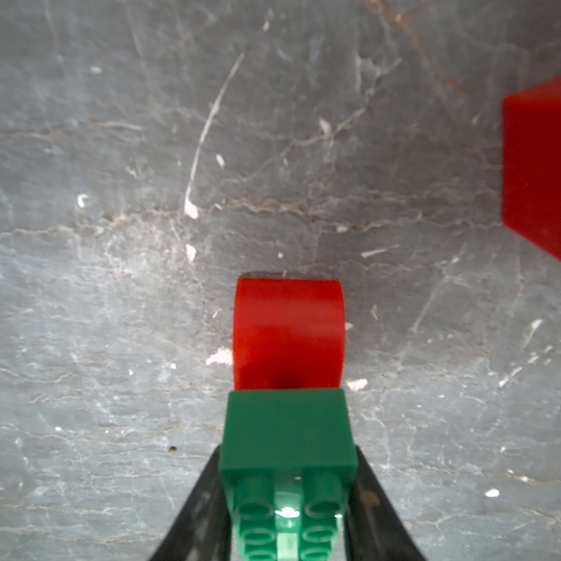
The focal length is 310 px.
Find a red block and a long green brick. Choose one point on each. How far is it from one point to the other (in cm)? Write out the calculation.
Red block: at (270, 318), depth ≈ 8.7 cm
Long green brick: at (289, 452), depth ≈ 6.9 cm
Offset in the image plane ≈ 2.6 cm
Depth offset = 8.7 − 6.9 = 1.8 cm
Straight-line distance = √(offset in the image plane² + depth offset²) = √(2.6² + 1.8²) = 3.2 cm
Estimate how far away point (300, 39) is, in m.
0.07
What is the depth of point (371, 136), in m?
0.08
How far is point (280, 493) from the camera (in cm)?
7.2
